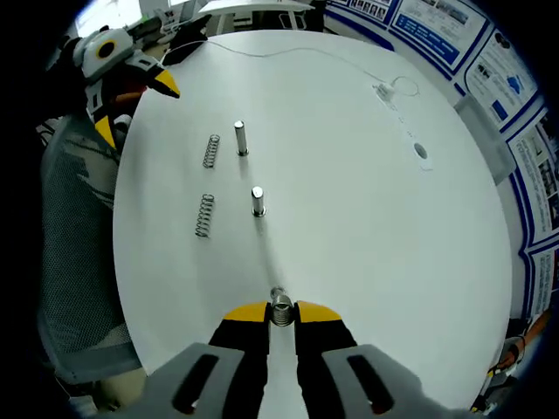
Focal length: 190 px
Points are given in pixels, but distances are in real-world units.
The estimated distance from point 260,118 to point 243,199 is 14.7 cm.
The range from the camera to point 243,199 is 22.8 cm.
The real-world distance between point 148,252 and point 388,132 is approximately 45.8 cm.
